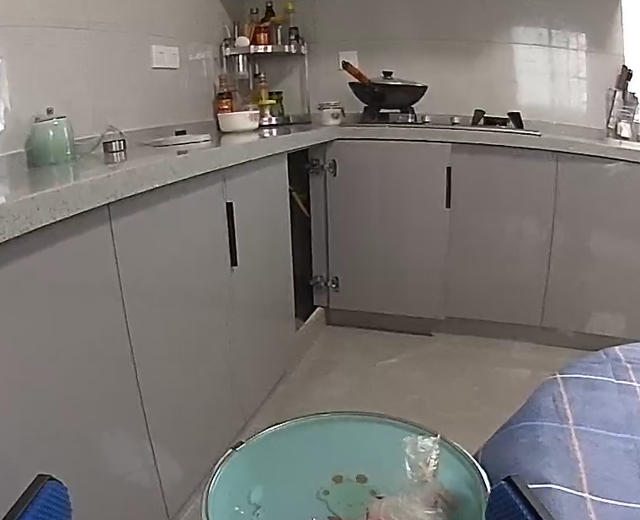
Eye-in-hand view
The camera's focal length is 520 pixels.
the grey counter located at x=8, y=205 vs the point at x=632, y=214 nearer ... The grey counter located at x=8, y=205.
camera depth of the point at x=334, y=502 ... 48.3cm.
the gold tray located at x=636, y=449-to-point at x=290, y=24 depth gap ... Gold tray not visible.
